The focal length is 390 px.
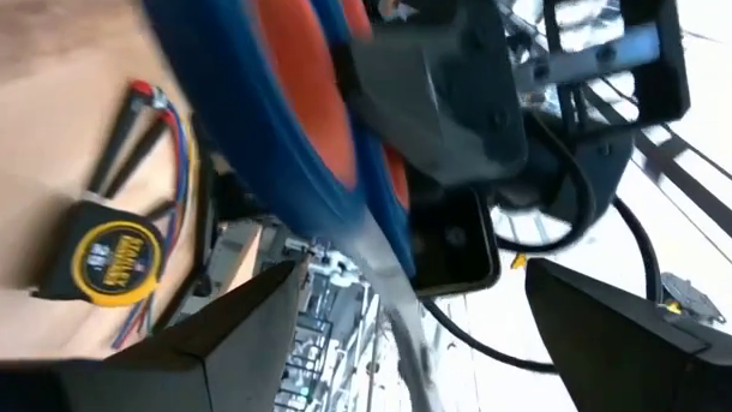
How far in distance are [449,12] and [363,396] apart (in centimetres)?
441.4

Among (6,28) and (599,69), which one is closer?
(599,69)

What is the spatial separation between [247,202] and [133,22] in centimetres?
26.1

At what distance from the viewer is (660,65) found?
133 mm

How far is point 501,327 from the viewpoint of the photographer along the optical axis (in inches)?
141.90

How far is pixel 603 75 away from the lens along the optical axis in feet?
0.458

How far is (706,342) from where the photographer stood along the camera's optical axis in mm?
62

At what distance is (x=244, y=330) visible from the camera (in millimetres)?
73

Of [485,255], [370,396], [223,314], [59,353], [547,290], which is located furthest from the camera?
[370,396]

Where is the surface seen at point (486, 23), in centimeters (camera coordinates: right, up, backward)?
(3.7, 5.7, -11.9)

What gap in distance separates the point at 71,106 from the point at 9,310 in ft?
0.535

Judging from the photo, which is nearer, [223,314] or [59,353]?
[223,314]

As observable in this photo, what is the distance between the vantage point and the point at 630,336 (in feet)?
0.222

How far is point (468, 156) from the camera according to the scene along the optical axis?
121mm

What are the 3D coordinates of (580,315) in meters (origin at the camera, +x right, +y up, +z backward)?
(0.045, -0.023, -0.081)

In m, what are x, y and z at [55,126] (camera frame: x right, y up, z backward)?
(-0.225, 0.058, -0.284)

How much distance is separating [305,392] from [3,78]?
14.335 feet

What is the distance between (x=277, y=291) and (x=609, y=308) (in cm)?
6.9

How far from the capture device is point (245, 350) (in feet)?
0.243

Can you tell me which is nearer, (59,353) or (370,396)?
(59,353)

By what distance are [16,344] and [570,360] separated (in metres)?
0.413

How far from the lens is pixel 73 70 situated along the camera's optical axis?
0.927 ft

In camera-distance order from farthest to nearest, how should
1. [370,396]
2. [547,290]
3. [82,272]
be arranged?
1. [370,396]
2. [82,272]
3. [547,290]
